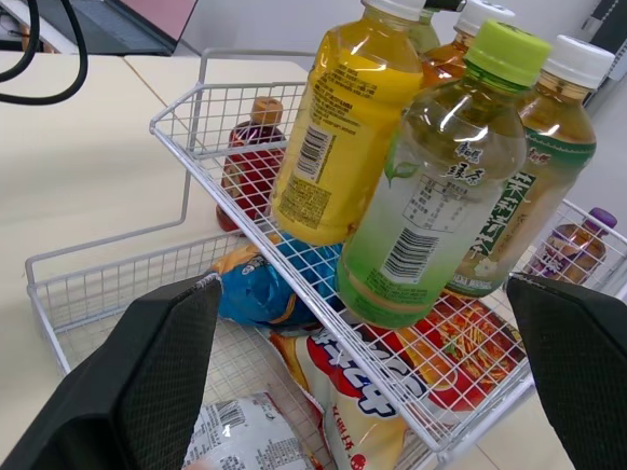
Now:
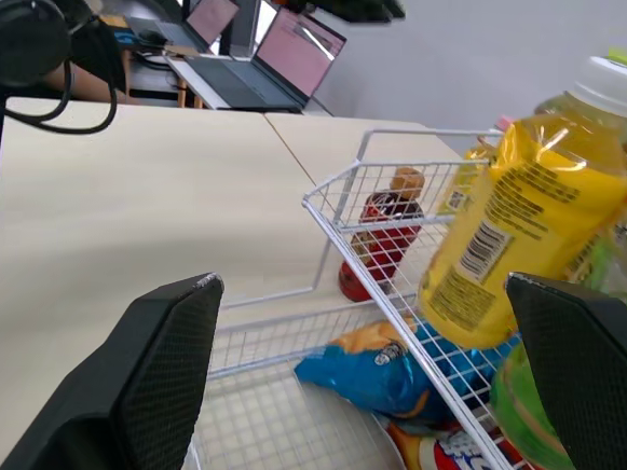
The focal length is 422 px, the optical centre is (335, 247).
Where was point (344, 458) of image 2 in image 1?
[232, 369]
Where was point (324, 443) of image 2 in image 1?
[211, 359]
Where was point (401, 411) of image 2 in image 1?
[275, 316]
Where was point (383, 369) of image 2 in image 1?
[248, 277]
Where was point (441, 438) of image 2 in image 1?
[314, 333]
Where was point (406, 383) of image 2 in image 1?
[272, 287]
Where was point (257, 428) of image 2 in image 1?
hidden
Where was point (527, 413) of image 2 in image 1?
[359, 283]
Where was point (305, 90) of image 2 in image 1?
[172, 32]
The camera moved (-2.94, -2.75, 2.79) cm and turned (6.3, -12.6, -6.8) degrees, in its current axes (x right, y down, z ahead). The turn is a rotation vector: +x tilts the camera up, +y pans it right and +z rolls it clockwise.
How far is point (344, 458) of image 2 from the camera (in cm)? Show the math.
Match in image 1: (232, 369)
Lens distortion: small
Corrected for the turn = (232, 369) rotated by (-6.3, 12.6, 6.8) degrees = (308, 408)
Parallax in y = 408 - 458 = -50 px
Pixels from centre = 408 - 247 = 161 px
Depth = (focal length × move down - pixels from centre × move ahead) / parallax = (422 × (-2.75) - 161 × 2.79) / (-50) = (-1160.5 - 449.19) / (-50) = -1609.69 / (-50) = 32.2 cm
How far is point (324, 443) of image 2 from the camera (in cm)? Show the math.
Match in image 1: (211, 359)
Lens distortion: small
Corrected for the turn = (211, 359) rotated by (-6.3, 12.6, 6.8) degrees = (290, 394)
Parallax in y = 394 - 443 = -49 px
Pixels from centre = 394 - 247 = 147 px
Depth = (focal length × move down - pixels from centre × move ahead) / parallax = (422 × (-2.75) - 147 × 2.79) / (-49) = (-1160.5 - 410.13) / (-49) = -1570.63 / (-49) = 32.1 cm
